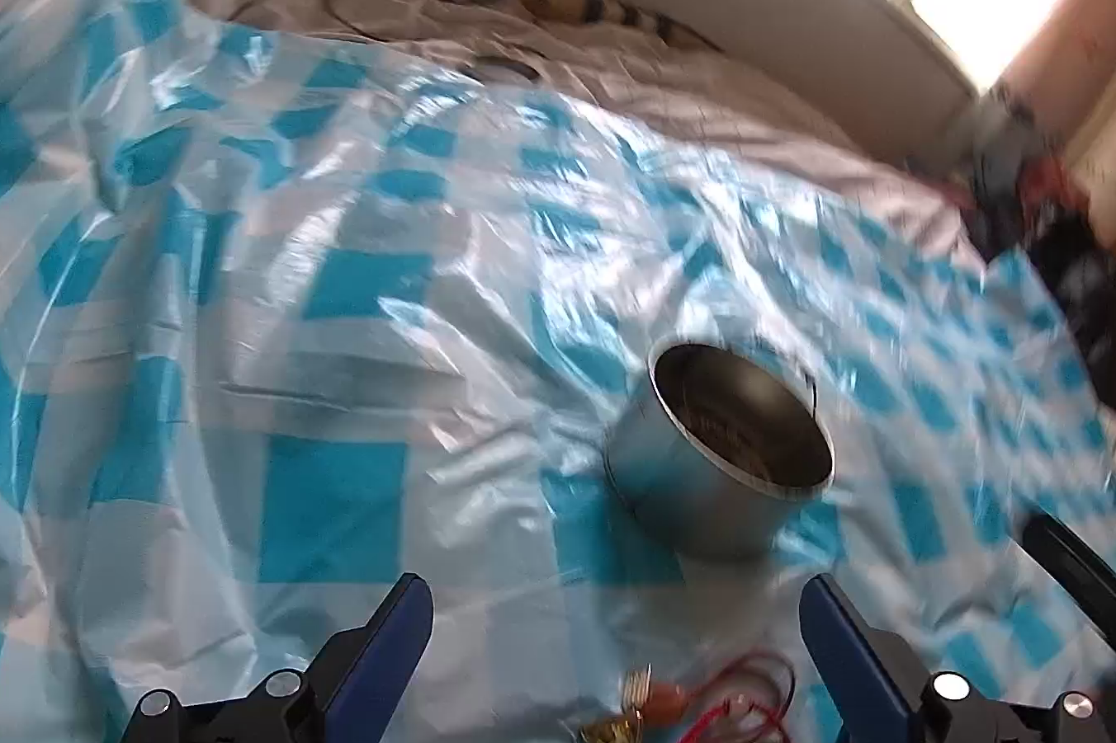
For my lab report, what is the width of the metal cup at <715, 496>?
(1) 175 mm (2) 80 mm
2
How far does the camera sit from the metal cup at <715, 496>?
(1) 190 mm (2) 307 mm (3) 495 mm
1
What's the range from the camera to the blue-checked plastic sheet at <307, 321>?
(1) 360 mm (2) 256 mm (3) 182 mm
3
